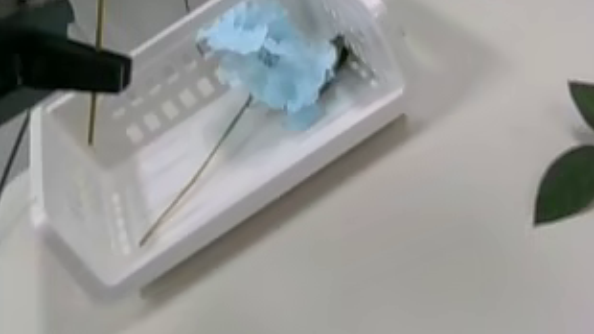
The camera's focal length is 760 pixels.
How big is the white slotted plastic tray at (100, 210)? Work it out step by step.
Real size ≈ 35.8 cm
Edges: (41, 230), (382, 5)
Size in pixels = √((382 − 41)² + (230 − 5)²) = 409 px
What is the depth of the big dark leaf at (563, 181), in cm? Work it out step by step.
Real size ≈ 3.9 cm
Edges: (550, 168), (588, 206)
Size in pixels = √((588 − 550)² + (206 − 168)²) = 54 px
Distance = focal length × real size ÷ size in pixels = 760 × 3.9 ÷ 54 = 54.9 cm
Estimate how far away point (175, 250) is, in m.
0.67
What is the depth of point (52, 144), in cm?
80.9
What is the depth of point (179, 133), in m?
0.89
